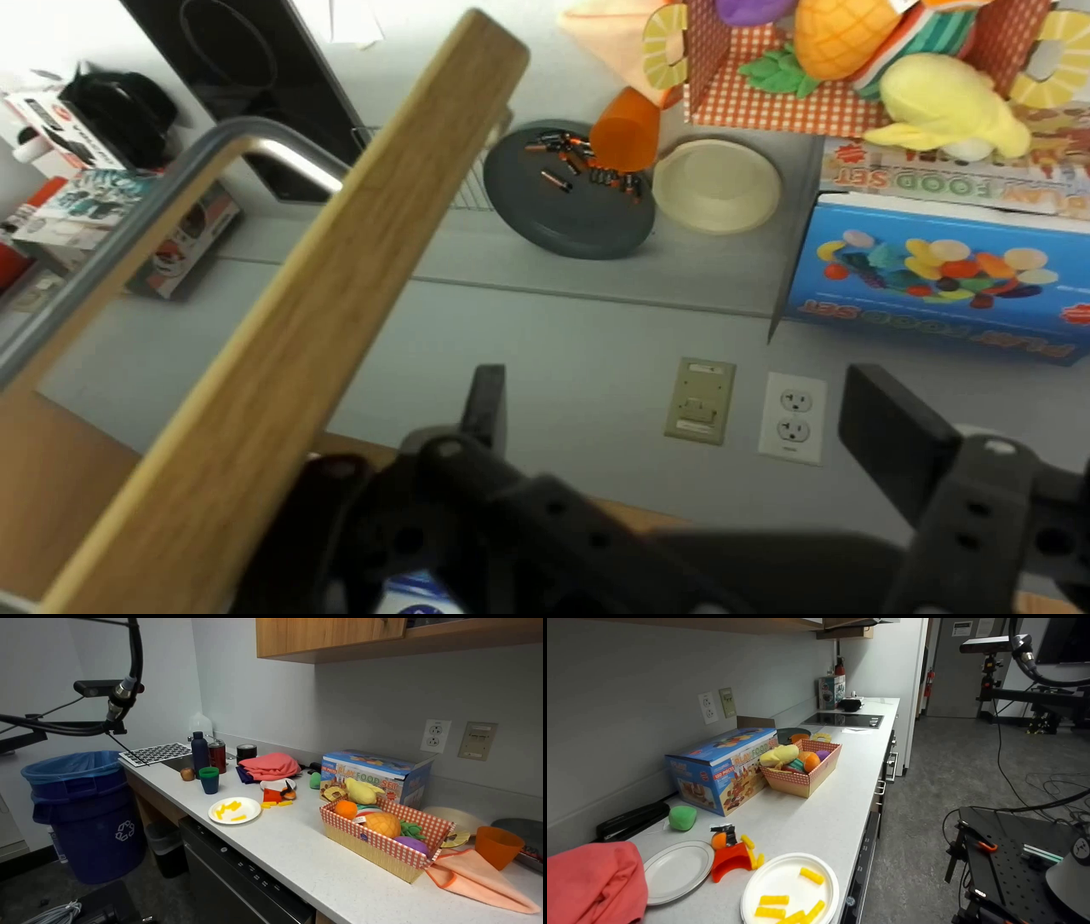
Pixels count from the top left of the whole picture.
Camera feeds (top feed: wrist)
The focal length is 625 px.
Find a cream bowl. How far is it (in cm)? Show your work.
Location: (718, 188)
Edges: (654, 176), (780, 197)
Size in the image = √((780 - 654)² + (197 - 176)²) = 128 px
Real size ≈ 16.0 cm
Distance = focal length · real size / size in the image = 625 · 16.0 / 128 = 78.1 cm
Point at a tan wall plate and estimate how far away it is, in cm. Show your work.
Location: (700, 401)
Edges: (672, 395), (729, 405)
Size in the image = √((729 - 672)² + (405 - 395)²) = 58 px
Real size ≈ 7.3 cm
Distance = focal length · real size / size in the image = 625 · 7.3 / 58 = 78.7 cm
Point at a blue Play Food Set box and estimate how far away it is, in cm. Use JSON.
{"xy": [946, 273], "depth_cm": 59.5}
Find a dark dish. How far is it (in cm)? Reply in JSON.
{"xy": [567, 230], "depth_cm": 97.8}
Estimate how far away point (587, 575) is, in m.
0.079
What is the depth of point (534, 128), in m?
0.846
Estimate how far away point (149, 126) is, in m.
1.110
